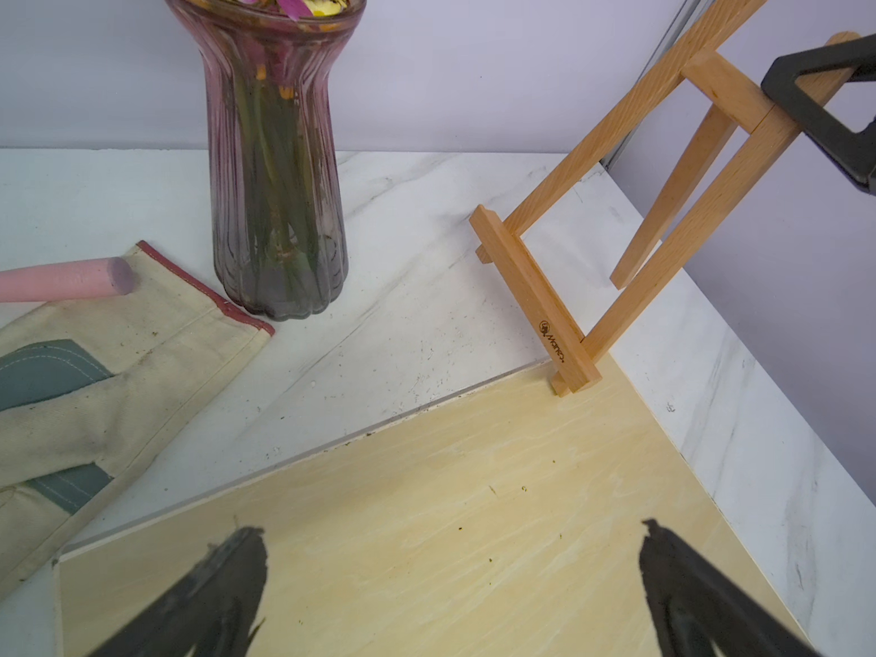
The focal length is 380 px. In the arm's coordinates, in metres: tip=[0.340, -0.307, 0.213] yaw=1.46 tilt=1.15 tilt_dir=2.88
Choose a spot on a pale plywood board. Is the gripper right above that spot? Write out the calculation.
Pale plywood board: pixel (455, 535)
Where the gripper would land: (368, 609)
Offset right in the image ≈ 0.057 m
Offset up in the image ≈ 0.044 m
Image right, in the arm's axes = (cos(yaw), sin(yaw)) = (cos(1.46), sin(1.46)) = (0.111, 0.994)
Image up, in the arm's axes = (-sin(yaw), cos(yaw)) = (-0.994, 0.111)
Move = offset right × image right + offset up × image up = 0.057 × (0.111, 0.994) + 0.044 × (-0.994, 0.111) = (-0.037, 0.062) m
Goal = tip + move = (0.340, -0.307) + (-0.037, 0.062) = (0.303, -0.245) m
Distance to move = √((-0.037)² + 0.062²) = 0.072 m
Lined up (within 0.02 m)? 0.072 ≥ 0.02, so no
